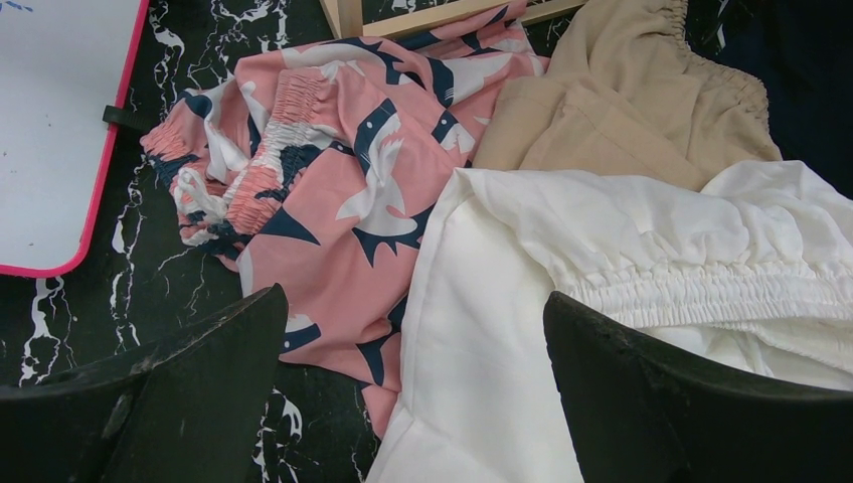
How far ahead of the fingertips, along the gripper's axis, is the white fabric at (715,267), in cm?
That'd be 8.1 cm.
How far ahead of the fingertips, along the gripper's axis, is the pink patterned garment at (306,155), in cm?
That'd be 16.2 cm.
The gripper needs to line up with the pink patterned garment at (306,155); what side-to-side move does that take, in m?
0.077 m to the left.
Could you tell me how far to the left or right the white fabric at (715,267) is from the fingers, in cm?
I'd say 19.0 cm to the right.
